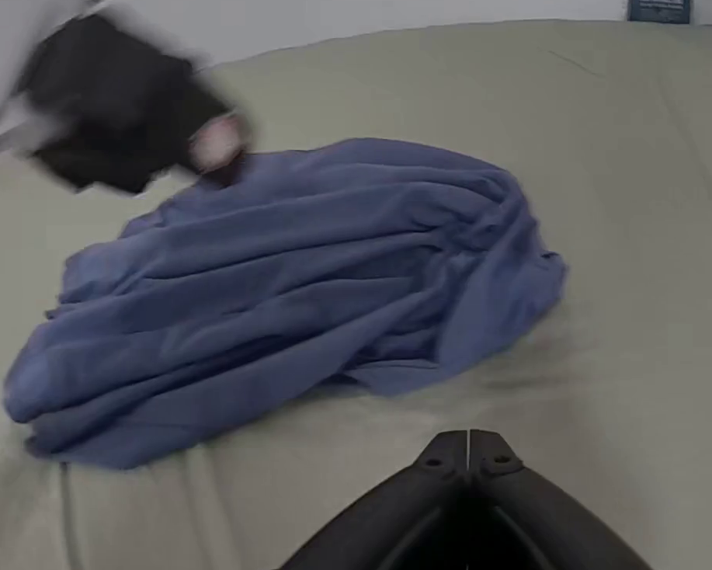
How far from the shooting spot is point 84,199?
59.2 centimetres

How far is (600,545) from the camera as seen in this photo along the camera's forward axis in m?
0.06

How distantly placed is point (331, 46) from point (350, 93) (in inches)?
14.12

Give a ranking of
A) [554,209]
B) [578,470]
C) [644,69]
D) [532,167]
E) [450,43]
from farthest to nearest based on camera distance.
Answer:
1. [450,43]
2. [644,69]
3. [532,167]
4. [554,209]
5. [578,470]

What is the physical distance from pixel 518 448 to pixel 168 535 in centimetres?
21.5

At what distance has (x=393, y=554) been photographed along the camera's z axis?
0.223 ft

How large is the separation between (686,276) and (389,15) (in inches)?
38.78

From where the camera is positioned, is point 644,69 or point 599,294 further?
point 644,69

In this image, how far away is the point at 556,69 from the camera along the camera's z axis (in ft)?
1.77

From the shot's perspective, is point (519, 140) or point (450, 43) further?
point (450, 43)

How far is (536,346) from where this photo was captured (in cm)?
25.6

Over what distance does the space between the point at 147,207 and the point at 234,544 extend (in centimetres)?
40.9

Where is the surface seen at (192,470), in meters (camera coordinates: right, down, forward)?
(-0.109, 0.117, 0.261)

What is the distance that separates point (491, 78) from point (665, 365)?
0.48 meters

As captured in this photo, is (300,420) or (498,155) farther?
(498,155)

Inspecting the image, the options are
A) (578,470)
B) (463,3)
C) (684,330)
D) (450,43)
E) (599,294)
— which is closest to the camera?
(578,470)

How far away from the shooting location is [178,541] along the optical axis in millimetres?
230

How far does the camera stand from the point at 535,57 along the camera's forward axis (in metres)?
0.59

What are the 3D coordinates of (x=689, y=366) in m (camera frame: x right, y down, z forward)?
(0.197, 0.054, 0.210)

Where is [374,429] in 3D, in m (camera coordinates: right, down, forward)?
(0.008, 0.084, 0.250)

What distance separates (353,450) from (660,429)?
17.4 cm

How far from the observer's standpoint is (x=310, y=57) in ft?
2.77

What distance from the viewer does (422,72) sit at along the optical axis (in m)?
0.63
